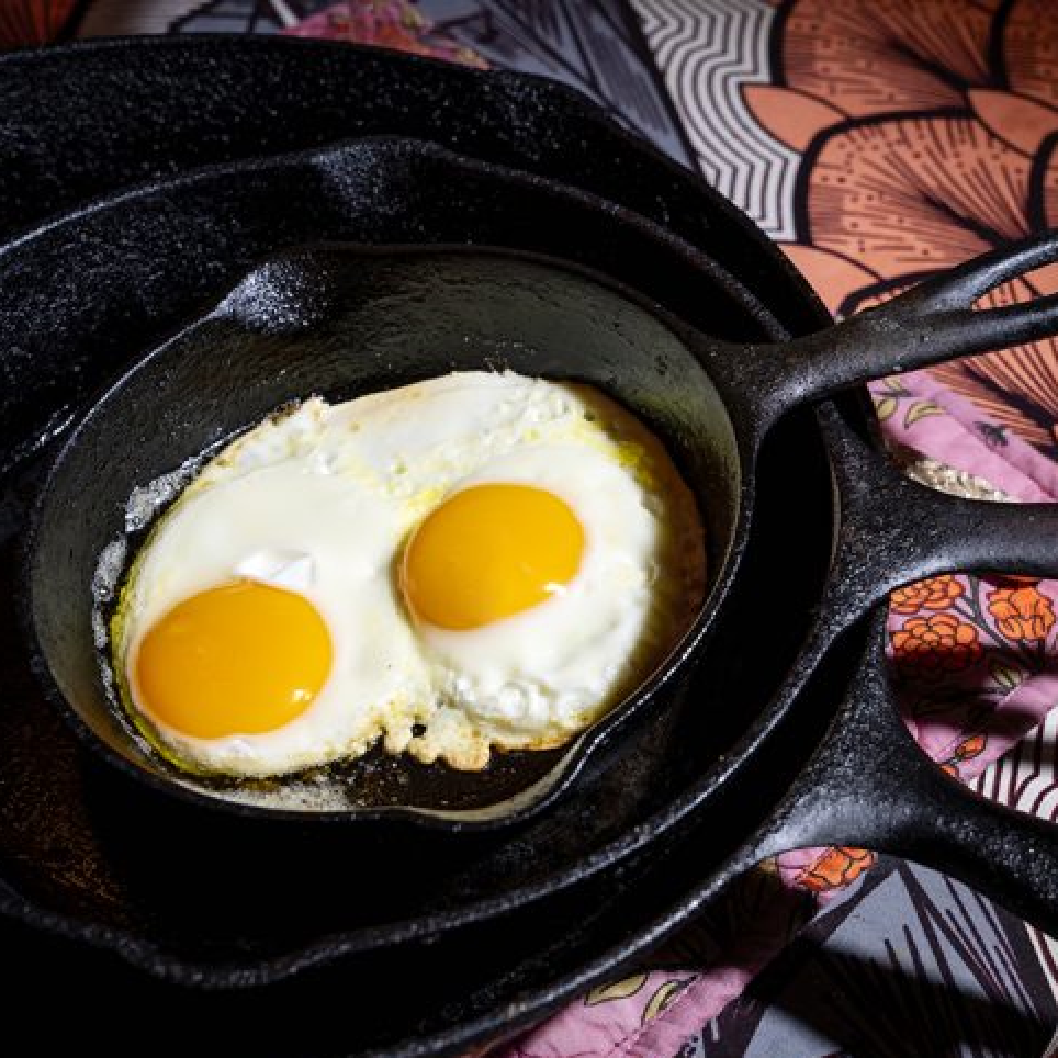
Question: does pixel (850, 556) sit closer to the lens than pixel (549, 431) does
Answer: yes

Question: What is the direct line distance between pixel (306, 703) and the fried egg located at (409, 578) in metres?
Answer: 0.038 m

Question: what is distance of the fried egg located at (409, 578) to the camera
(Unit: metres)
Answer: 0.414 m

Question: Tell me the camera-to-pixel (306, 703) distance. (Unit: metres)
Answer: 0.404 m

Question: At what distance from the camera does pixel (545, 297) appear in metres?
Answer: 0.436 m

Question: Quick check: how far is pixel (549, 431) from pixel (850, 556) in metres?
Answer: 0.109 m

